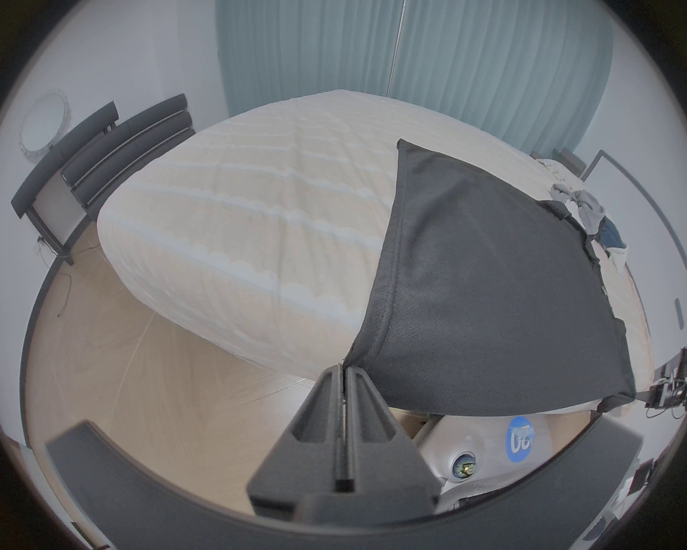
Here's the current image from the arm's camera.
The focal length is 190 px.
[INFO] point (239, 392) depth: 0.43 meters.
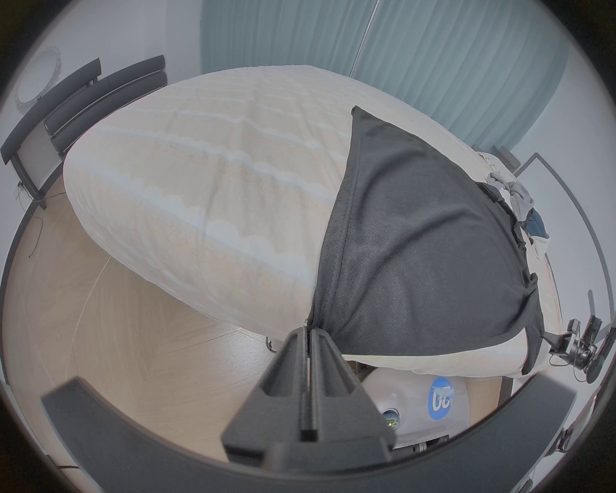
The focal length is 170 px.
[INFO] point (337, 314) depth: 0.10 meters.
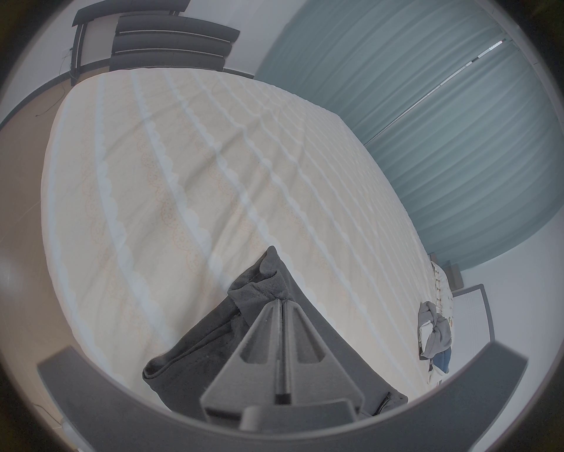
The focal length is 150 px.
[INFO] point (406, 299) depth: 0.38 meters.
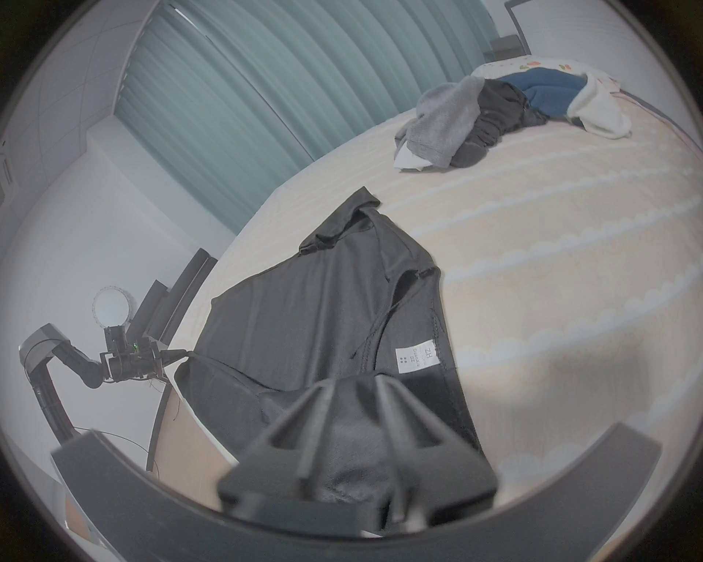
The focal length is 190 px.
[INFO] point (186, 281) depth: 1.76 meters.
